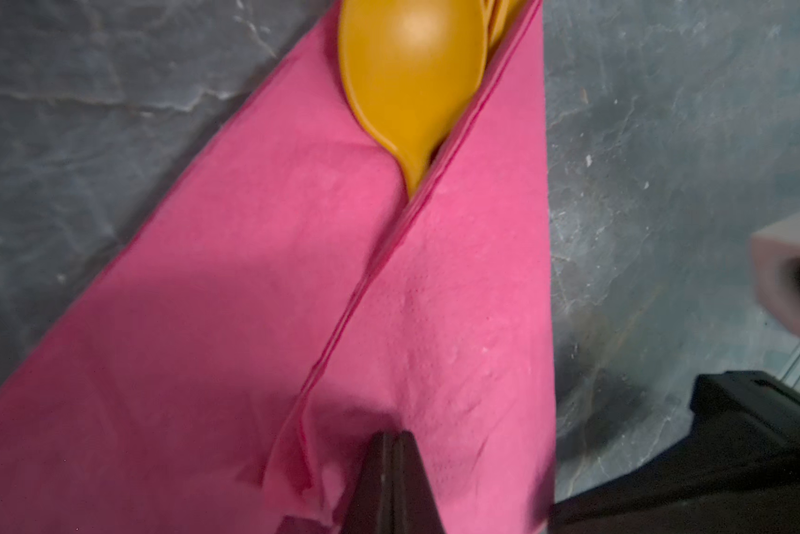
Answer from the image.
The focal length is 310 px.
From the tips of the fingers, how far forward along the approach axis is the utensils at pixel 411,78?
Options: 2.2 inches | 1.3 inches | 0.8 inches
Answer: 1.3 inches
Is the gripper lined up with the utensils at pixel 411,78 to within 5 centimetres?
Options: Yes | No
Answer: No
